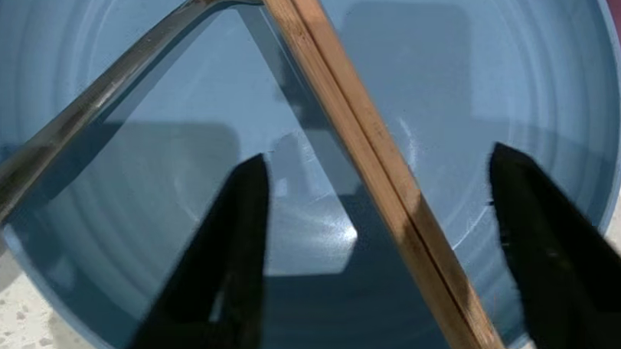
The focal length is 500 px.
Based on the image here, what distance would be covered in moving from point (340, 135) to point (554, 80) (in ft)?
0.289

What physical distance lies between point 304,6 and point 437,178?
2.94 inches

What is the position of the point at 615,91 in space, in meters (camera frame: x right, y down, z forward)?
(0.104, -0.028, 0.163)

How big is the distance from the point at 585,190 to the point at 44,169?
0.175 meters

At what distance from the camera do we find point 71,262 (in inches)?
6.10

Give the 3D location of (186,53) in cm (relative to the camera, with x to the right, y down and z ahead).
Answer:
(-4.4, -4.3, 18.5)

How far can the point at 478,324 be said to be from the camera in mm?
140

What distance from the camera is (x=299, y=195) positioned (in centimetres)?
17.7

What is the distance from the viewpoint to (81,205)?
16.6 cm

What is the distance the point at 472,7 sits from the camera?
7.58 inches

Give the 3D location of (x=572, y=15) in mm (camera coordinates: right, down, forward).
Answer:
(95, -58, 175)

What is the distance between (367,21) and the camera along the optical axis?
0.191 m

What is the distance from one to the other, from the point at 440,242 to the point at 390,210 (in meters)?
0.018

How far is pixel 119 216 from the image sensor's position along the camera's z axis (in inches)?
6.64

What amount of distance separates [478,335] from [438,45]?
0.109 meters

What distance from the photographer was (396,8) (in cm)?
19.3

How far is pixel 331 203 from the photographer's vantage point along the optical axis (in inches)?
6.94
